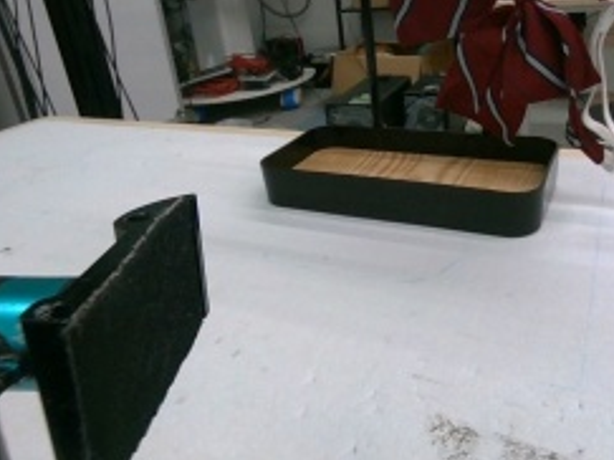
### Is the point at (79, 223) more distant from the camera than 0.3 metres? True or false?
True.

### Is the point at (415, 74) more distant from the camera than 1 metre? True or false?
True.

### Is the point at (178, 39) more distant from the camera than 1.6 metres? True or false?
True.

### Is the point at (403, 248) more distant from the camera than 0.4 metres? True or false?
False.

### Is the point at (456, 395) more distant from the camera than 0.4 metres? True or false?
False.

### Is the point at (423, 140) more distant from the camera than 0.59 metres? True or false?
False.

